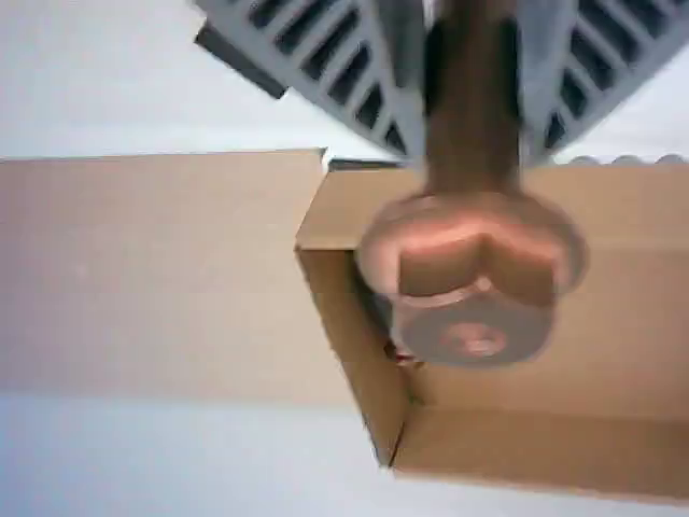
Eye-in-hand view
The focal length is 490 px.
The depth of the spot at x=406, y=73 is 7.8 cm.
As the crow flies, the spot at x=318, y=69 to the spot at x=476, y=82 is 2.7 cm.
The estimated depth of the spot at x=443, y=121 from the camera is 8.3 cm.
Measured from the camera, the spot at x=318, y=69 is 7.8 cm away.
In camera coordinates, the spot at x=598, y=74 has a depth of 7.3 cm.
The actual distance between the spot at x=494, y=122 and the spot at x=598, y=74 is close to 1.6 cm.
